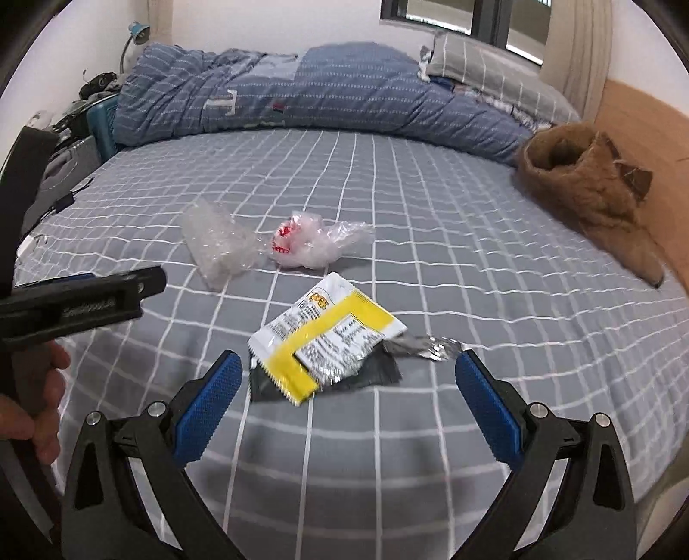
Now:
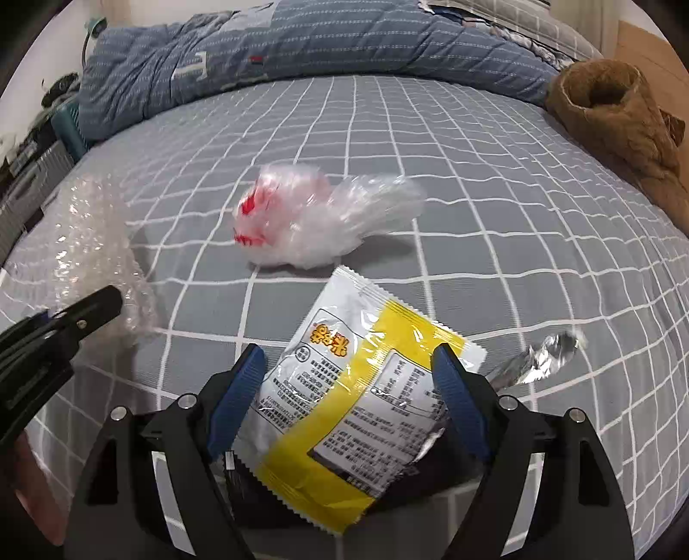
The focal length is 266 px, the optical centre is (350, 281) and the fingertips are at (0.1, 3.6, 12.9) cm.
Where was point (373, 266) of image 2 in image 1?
[345, 270]
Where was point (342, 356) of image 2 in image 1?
[323, 308]
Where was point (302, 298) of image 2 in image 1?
[308, 284]
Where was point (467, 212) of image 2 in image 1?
[408, 249]
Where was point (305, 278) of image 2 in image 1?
[310, 275]
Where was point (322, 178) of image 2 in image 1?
[322, 221]
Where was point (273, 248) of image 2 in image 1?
[294, 255]
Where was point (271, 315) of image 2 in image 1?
[288, 291]
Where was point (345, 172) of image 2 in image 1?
[337, 219]
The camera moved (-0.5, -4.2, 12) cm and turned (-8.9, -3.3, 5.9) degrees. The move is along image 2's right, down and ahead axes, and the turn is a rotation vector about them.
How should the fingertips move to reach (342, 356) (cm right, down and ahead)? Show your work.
Match in image 1: (323, 308)
Lens distortion: small
Corrected for the turn = (323, 308) rotated by (8.9, 3.3, -5.9) degrees = (339, 268)
Parallax in y = 268 - 356 = -88 px
Pixels from centre = 268 - 281 = -13 px
Depth = (focal length · move down - pixels from centre · move ahead) / parallax = (266 · (-4.2) - (-13) · 12) / (-88) = (-1117.2 - (-156)) / (-88) = -961.2 / (-88) = 10.9 cm
Right of the camera = (x - centre x) · depth / focal length = (342 - 350) · 10.9 / 266 = -0.3 cm
Down from the camera = (y - centre y) · depth / focal length = (356 - 281) · 10.9 / 266 = 3.1 cm
Offset = (right, down, depth) - fingertips = (-0.3, 3.1, 10.9) - (0.1, 3.6, 12.9) = (-0.4, -0.5, -2.0) cm
Would the fingertips close on that exact spot? yes
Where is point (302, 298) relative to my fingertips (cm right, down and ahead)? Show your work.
Match in image 1: (308, 284)
Lens distortion: small
Corrected for the turn = (308, 284) rotated by (8.9, 3.3, -5.9) degrees = (322, 246)
Parallax in y = 246 - 298 = -52 px
Pixels from centre = 246 - 281 = -35 px
Depth = (focal length · move down - pixels from centre · move ahead) / parallax = (266 · (-4.2) - (-35) · 12) / (-52) = (-1117.2 - (-420)) / (-52) = -697.2 / (-52) = 13.4 cm
Right of the camera = (x - centre x) · depth / focal length = (302 - 350) · 13.4 / 266 = -2.4 cm
Down from the camera = (y - centre y) · depth / focal length = (298 - 281) · 13.4 / 266 = 0.9 cm
Offset = (right, down, depth) - fingertips = (-2.4, 0.9, 13.4) - (0.1, 3.6, 12.9) = (-2.5, -2.7, 0.5) cm
Would the fingertips close on that exact spot? no
